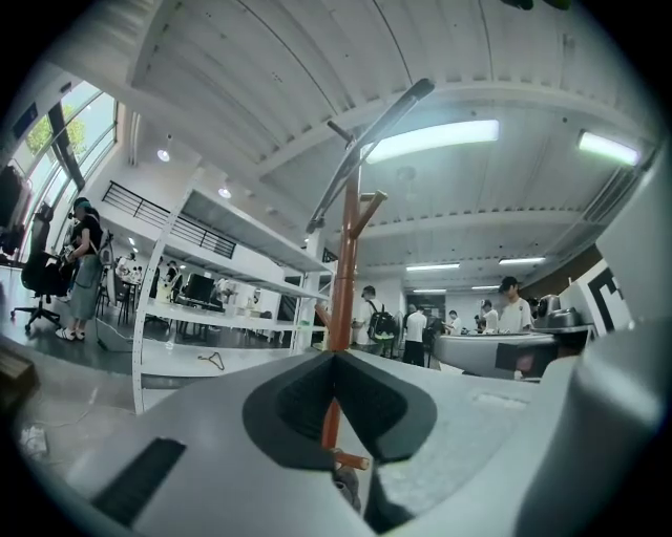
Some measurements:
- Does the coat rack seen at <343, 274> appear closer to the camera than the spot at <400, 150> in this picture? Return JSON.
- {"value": true}
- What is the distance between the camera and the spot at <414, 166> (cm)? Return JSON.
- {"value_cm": 159.2}
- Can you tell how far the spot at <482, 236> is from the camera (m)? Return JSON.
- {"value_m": 2.474}
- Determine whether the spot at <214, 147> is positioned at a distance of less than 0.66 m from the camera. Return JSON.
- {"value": false}
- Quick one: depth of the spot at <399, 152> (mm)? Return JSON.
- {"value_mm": 1149}
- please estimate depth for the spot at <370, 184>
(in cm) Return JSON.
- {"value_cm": 199.2}
